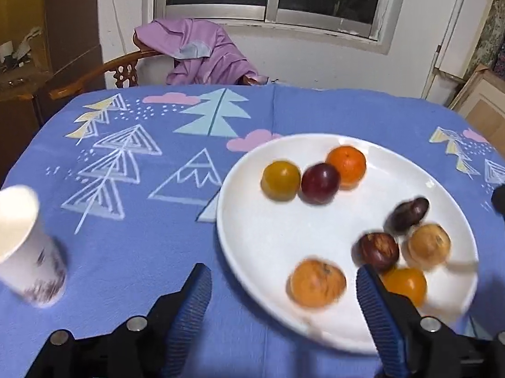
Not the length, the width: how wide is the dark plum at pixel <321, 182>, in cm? 3.8 centimetres
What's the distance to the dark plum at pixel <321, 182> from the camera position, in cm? 27.2 centimetres
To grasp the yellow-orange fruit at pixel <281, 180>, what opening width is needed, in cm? 3.8 centimetres
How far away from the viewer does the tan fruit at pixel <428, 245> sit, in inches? 8.9 inches
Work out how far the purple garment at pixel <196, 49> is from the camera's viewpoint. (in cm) 84.0 centimetres
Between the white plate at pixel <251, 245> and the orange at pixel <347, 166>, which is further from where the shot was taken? The orange
